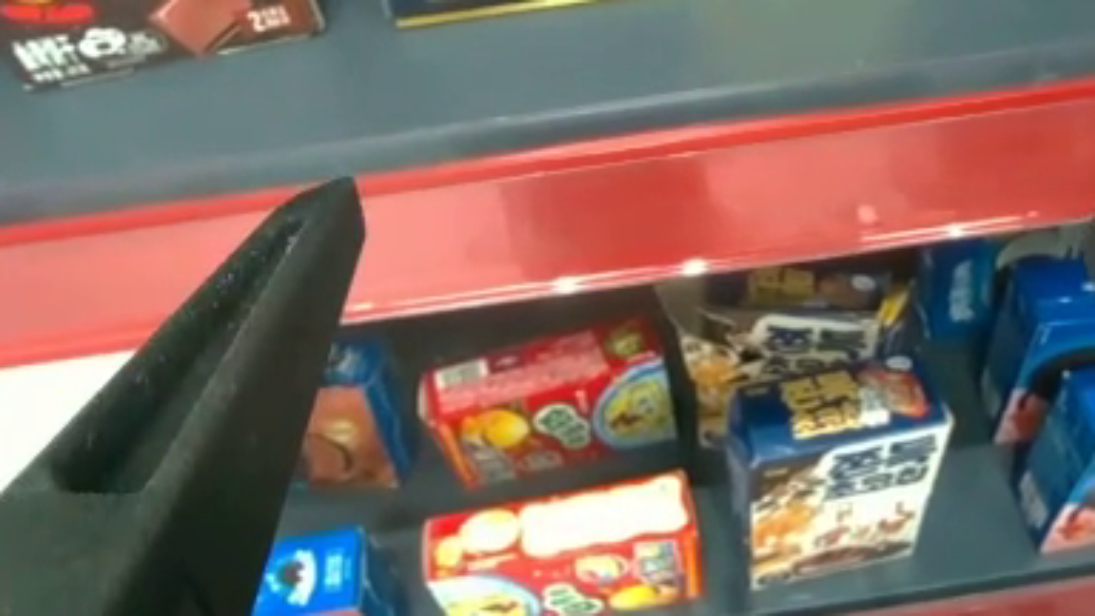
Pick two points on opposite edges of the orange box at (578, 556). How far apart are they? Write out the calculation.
Real size ≈ 14.5 cm
Edge pixels: (429, 585), (698, 533)
Size in the image = √((698 - 429)² + (585 - 533)²) = 274 px
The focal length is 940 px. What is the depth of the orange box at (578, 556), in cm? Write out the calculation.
Distance from the camera = focal length × real size / size in the image = 940 × 14.5 / 274 = 49.7 cm
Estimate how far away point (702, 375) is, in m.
0.556
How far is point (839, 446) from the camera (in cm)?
45.9
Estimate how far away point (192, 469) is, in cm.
8.1
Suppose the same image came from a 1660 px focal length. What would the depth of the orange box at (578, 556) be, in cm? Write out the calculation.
Distance from the camera = focal length × real size / size in the image = 1660 × 14.5 / 274 = 87.8 cm
